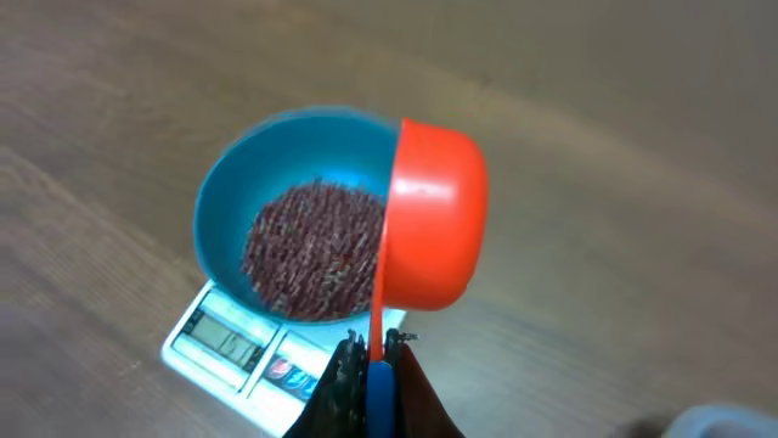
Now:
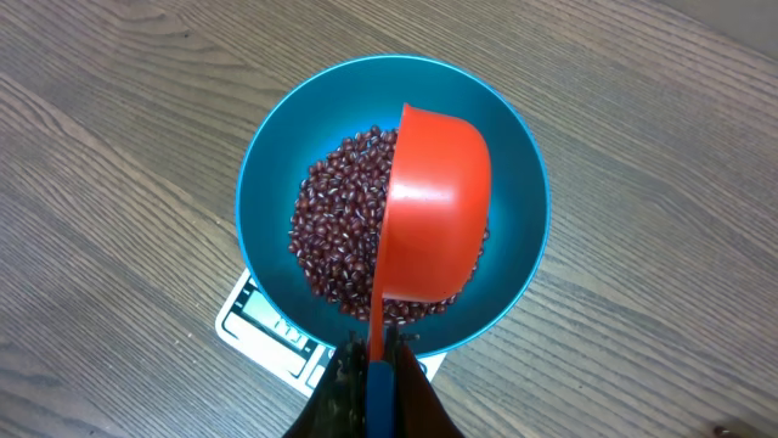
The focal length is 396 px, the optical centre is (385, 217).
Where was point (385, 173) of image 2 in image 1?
[322, 207]
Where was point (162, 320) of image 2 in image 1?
[109, 353]
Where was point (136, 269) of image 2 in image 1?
[92, 306]
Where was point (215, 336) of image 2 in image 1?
[160, 363]
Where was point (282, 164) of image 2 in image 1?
[236, 197]
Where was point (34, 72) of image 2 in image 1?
[31, 147]
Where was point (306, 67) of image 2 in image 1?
hidden
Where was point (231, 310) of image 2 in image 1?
[180, 333]
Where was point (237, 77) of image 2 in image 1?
[207, 150]
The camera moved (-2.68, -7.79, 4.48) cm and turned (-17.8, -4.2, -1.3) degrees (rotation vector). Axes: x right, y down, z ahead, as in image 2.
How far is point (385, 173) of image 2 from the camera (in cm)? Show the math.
In image 1: (322, 207)
Lens distortion: small
Without the rotation = (322, 207) rotated by (17.8, 4.2, 1.3) degrees = (351, 78)
Disparity in y = 78 - 173 = -95 px
Pixels from centre = 78 - 217 = -139 px
Depth = (focal length * move down - pixels from centre * move ahead) / disparity = (396 * (-7.79) - (-139) * 4.48) / (-95) = (-3084.84 - (-622.72)) / (-95) = -2462.12 / (-95) = 25.9 cm
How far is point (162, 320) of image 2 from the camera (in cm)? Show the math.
In image 1: (109, 353)
Lens distortion: small
Without the rotation = (109, 353) rotated by (17.8, 4.2, 1.3) degrees = (161, 217)
Disparity in y = 217 - 320 = -103 px
Pixels from centre = 217 - 217 = 0 px
Depth = (focal length * move down - pixels from centre * move ahead) / disparity = (396 * (-7.79) - 0 * 4.48) / (-103) = (-3084.84 - 0) / (-103) = -3084.84 / (-103) = 29.9 cm
